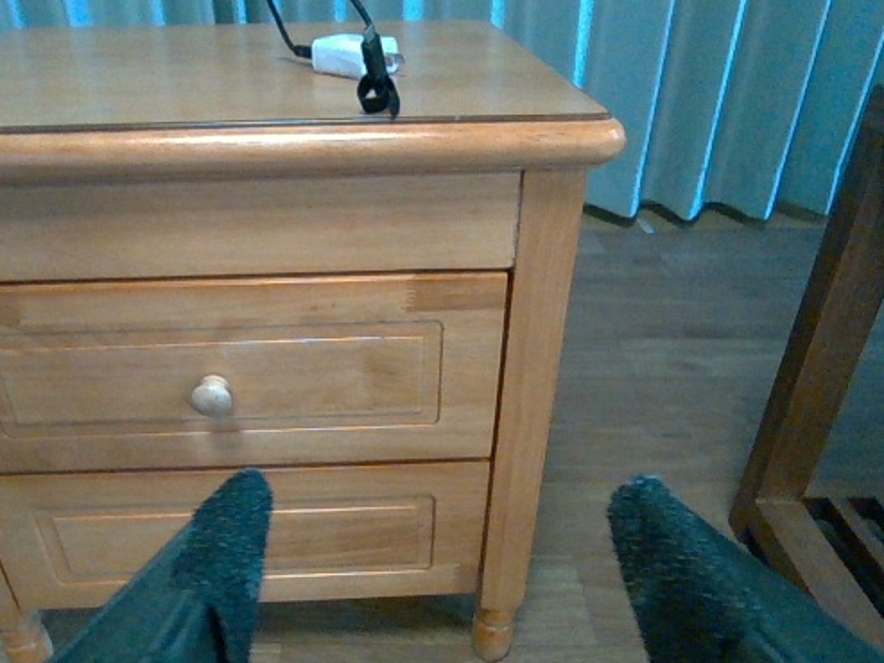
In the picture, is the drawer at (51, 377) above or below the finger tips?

The drawer at (51, 377) appears above the finger tips in the picture.

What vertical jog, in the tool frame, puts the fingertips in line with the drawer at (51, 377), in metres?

The TCP, moving up or down in the gripper's frame to center on the drawer at (51, 377), needs to go 0.181 m down.

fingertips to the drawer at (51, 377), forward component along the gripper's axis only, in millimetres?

299 mm more.

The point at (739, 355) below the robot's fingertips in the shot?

No.

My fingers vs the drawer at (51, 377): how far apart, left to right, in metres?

0.210 m left to line up with the drawer at (51, 377).

